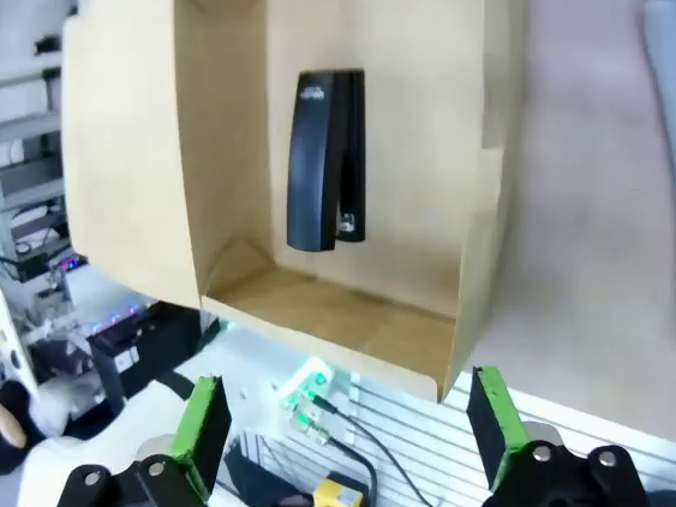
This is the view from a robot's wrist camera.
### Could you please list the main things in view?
Cardboard box, black stapler, gripper fingers, cables, equipment

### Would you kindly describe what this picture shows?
A robot gripper's two black and green fingers are in front of an open cardboard box holding a black stapler, with cables and equipment nearby.

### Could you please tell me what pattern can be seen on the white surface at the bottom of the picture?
Parallel dark lines

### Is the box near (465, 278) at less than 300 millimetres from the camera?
yep

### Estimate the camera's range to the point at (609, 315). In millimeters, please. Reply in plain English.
Somewhere near 230 millimetres.

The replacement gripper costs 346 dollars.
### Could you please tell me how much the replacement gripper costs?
The replacement gripper costs 346 dollars.

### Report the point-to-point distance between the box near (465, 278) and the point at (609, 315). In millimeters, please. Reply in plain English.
Looks like 118 millimetres.

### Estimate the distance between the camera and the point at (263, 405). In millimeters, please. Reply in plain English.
The point at (263, 405) sits about 488 millimetres away.

